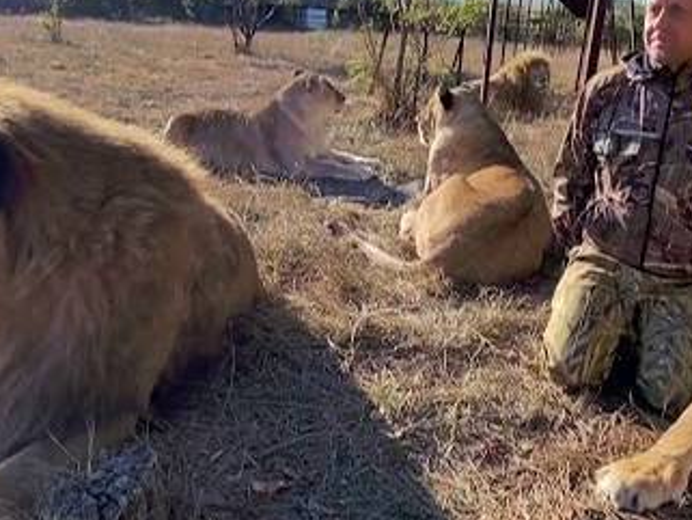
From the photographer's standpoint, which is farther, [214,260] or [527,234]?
[527,234]

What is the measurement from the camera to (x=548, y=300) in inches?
190

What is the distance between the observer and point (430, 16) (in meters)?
12.7

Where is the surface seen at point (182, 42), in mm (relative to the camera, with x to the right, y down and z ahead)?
(-4886, -6571, 26653)

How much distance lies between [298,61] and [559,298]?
20273mm

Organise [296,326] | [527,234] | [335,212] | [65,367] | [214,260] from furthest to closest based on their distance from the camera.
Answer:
[335,212], [527,234], [296,326], [214,260], [65,367]

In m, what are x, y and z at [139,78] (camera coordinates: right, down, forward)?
(-3.70, -3.27, 16.03)

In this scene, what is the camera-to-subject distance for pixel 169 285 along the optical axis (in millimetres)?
3140

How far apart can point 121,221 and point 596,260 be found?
2023 mm

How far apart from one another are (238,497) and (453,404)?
1.00m

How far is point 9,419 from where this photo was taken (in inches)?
116

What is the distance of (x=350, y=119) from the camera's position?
12.3 m

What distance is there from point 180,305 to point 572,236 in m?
1.97

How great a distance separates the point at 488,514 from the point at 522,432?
22.7 inches

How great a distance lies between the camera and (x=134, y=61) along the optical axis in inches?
751

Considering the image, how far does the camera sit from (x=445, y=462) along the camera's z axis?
10.2 ft

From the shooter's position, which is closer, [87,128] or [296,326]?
[87,128]

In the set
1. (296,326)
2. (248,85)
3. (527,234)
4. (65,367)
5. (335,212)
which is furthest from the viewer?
(248,85)

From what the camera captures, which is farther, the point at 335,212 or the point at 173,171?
the point at 335,212

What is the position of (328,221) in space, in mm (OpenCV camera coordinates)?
(-120, -292, 6534)

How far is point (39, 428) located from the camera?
9.52ft

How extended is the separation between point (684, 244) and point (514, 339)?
100 centimetres

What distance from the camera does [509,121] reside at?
11142 mm
